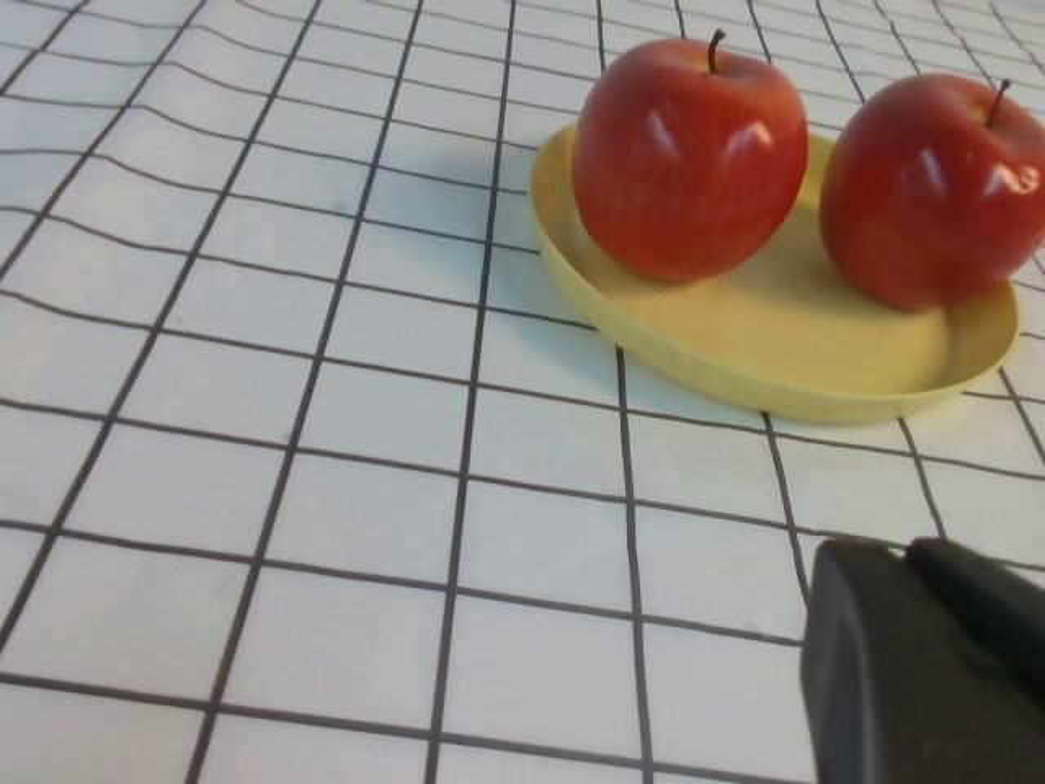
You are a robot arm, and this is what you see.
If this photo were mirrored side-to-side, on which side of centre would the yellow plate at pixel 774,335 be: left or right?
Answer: left
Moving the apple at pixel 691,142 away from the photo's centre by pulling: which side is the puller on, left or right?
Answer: right
